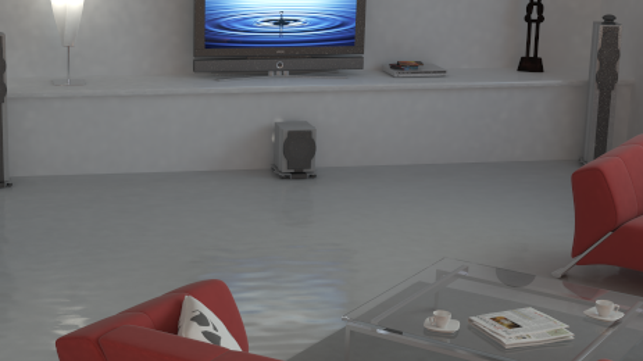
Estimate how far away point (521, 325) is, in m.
5.40
